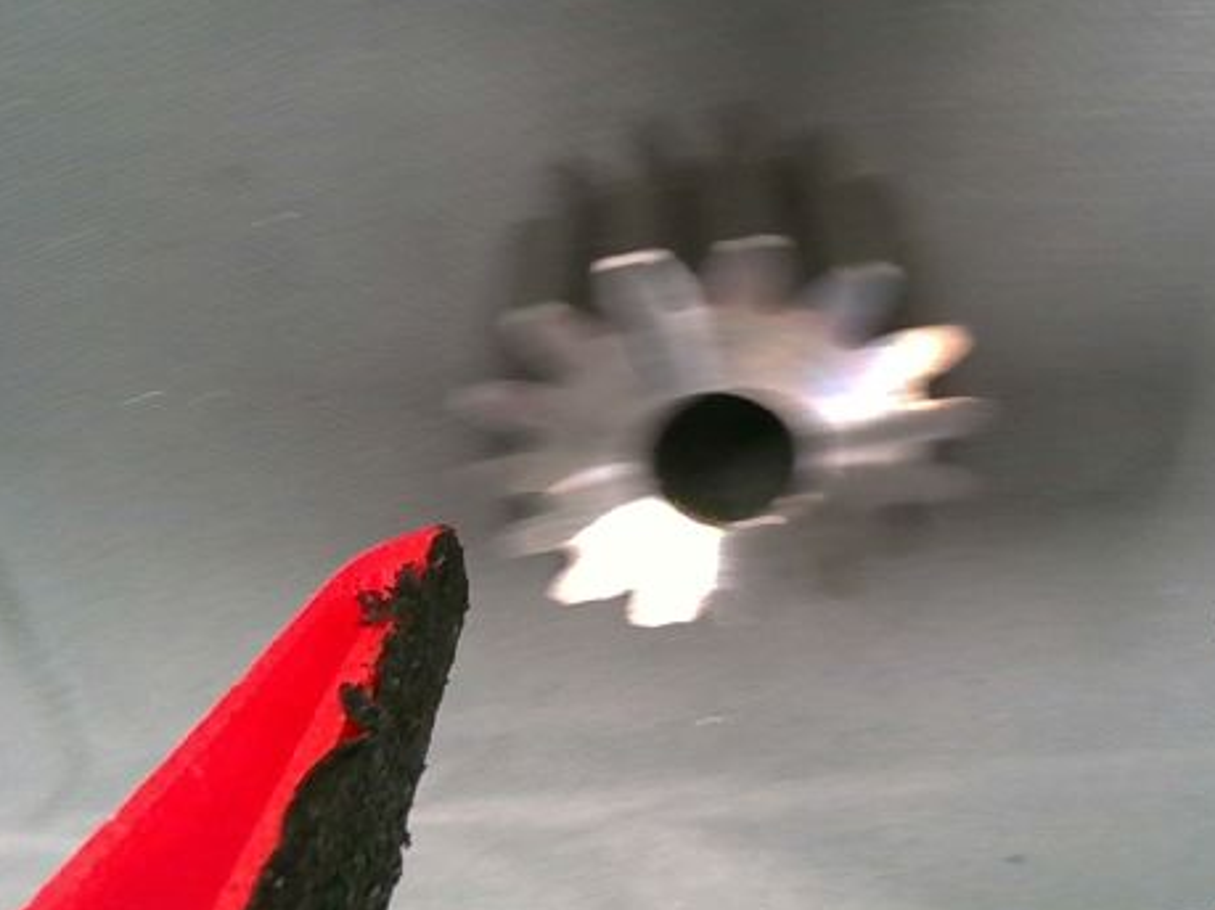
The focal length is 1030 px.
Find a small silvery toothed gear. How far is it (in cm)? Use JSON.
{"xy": [641, 416], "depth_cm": 8.1}
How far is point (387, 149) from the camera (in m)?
0.092
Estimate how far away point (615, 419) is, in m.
0.081
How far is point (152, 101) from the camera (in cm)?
8.8
